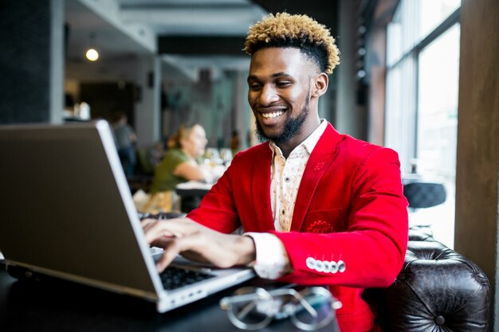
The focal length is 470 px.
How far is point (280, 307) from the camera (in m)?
0.72
